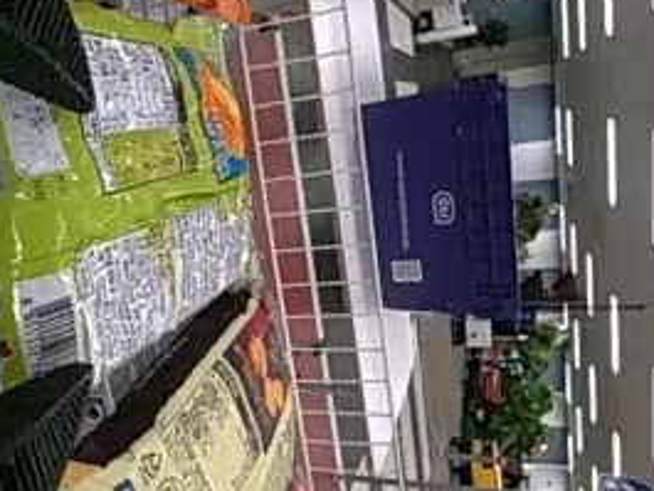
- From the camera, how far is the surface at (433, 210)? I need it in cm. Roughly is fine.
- The depth is 121 centimetres.
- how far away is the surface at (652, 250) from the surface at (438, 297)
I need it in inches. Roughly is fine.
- Just about 237 inches.
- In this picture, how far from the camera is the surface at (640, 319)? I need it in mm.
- Depth: 6677 millimetres.
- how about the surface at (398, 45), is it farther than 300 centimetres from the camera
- Yes.
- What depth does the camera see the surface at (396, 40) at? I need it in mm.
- Close to 7230 millimetres.
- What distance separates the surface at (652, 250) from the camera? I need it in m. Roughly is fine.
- Roughly 6.22 metres from the viewpoint.
